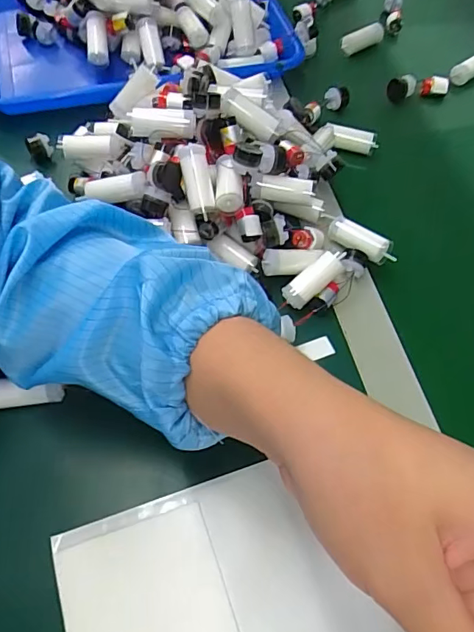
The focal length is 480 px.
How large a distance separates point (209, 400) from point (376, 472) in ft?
0.265

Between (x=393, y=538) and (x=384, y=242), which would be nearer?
(x=393, y=538)

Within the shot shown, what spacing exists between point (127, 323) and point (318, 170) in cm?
25.3

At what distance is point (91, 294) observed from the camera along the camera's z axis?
9.73 inches

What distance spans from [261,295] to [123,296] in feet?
0.236

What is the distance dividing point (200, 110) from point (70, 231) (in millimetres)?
170

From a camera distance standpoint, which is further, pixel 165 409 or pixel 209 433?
pixel 209 433

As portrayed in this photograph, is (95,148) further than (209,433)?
Yes

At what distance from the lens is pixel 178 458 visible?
319mm

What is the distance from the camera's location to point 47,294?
256 millimetres

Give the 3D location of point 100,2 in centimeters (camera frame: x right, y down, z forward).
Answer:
(-13.6, -31.1, 48.0)

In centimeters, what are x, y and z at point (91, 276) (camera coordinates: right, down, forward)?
(-7.6, -2.0, 25.2)

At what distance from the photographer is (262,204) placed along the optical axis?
393mm

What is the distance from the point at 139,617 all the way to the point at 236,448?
11.0 centimetres

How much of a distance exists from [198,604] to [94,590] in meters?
0.061

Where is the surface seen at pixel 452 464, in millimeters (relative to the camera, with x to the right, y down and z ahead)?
(78, 54, 175)

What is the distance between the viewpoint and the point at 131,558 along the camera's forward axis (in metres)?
0.288

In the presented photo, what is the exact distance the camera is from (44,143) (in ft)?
1.442

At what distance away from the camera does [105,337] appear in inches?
9.48

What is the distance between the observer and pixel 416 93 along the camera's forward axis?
535 mm

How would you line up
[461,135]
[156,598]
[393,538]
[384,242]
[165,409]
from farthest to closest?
[461,135]
[384,242]
[156,598]
[165,409]
[393,538]

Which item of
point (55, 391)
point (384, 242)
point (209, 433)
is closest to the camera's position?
point (209, 433)

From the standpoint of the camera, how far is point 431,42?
0.614 meters
